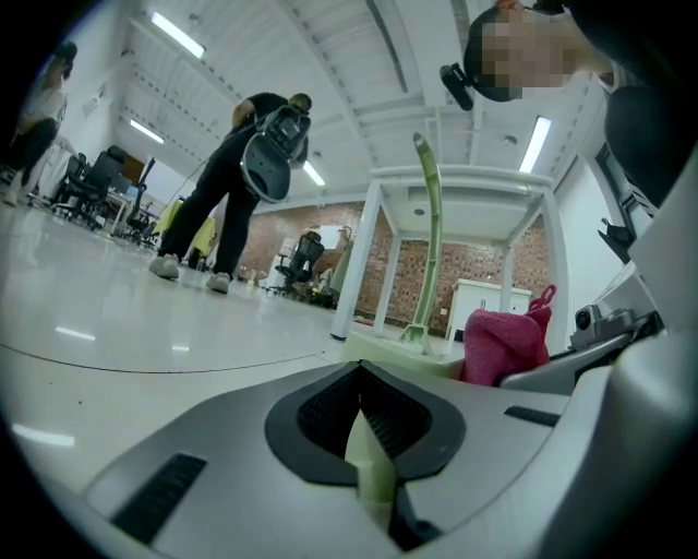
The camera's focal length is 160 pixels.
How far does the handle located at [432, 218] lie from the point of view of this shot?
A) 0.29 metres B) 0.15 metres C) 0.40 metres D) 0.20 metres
D
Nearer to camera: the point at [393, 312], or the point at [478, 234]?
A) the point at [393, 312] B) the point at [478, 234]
B
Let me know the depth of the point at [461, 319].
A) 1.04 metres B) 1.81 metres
B
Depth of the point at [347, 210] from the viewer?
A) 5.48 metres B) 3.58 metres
B
